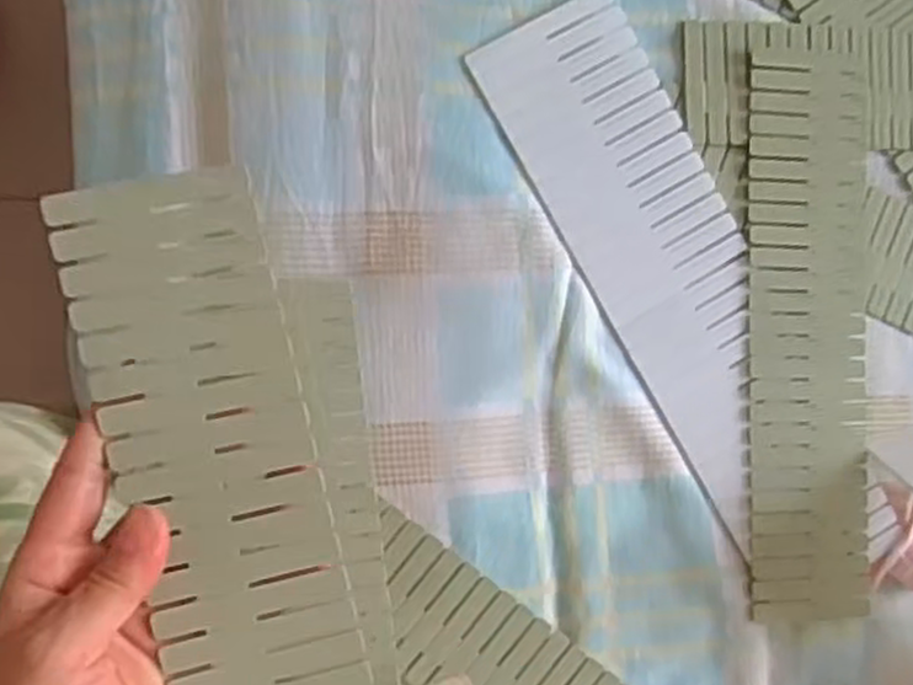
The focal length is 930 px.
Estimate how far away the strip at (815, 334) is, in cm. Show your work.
Edges: (804, 48), (811, 620)
Real size ≈ 32.3 cm
Size in the image = sqrt((811 - 804)^2 + (620 - 48)^2) = 572 px
Depth = focal length * real size / size in the image = 930 * 32.3 / 572 = 52.5 cm
